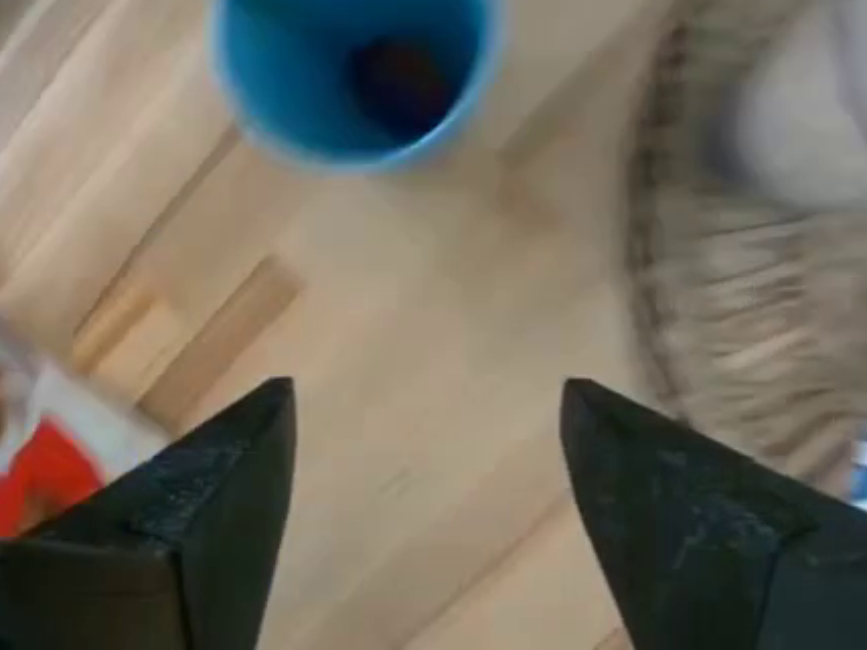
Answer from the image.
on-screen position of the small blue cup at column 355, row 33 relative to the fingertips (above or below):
above
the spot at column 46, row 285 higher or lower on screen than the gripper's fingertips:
higher
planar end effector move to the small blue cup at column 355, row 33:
1.6 cm left / 6.3 cm up
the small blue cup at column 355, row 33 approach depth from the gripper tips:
16.9 cm
